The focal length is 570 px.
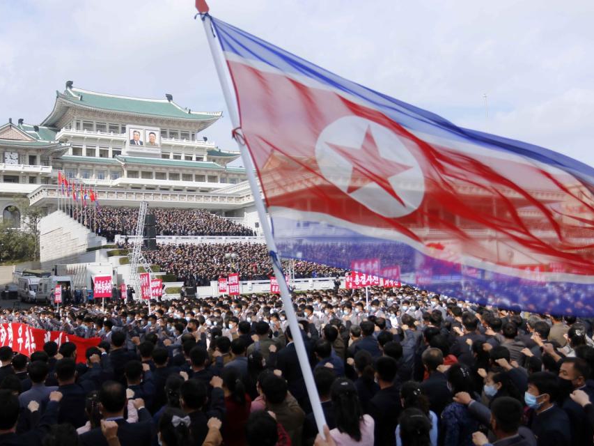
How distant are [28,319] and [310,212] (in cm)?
1607

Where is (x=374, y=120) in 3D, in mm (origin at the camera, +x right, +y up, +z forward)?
(515, 674, 3791)

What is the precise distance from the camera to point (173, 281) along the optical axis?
98.8 feet

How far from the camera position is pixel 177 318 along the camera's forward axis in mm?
11179

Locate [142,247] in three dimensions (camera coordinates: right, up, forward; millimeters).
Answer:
(-9290, -1443, 34184)

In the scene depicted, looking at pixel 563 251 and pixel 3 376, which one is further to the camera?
pixel 3 376

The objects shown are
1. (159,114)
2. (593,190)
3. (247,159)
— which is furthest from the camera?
(159,114)

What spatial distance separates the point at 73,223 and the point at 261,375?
38651 millimetres

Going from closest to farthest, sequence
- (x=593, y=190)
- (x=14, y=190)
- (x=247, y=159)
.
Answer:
(x=247, y=159)
(x=593, y=190)
(x=14, y=190)

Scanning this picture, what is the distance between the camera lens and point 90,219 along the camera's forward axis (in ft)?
131

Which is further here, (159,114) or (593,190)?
(159,114)

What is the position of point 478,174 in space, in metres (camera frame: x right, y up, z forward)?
(1.21, 0.32, 3.83)

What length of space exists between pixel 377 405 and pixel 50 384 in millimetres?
3171

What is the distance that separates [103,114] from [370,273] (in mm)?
61925

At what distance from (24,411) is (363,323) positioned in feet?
12.0

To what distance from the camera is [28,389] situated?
16.4ft

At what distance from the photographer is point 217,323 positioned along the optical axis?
35.4 ft

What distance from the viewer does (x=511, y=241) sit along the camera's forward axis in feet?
12.1

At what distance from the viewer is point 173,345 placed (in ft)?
23.1

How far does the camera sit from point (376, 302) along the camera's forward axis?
13.2 m

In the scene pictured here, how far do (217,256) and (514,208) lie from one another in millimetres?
33679

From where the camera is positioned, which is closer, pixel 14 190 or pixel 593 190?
pixel 593 190

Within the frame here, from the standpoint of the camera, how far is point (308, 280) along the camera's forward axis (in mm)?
33272
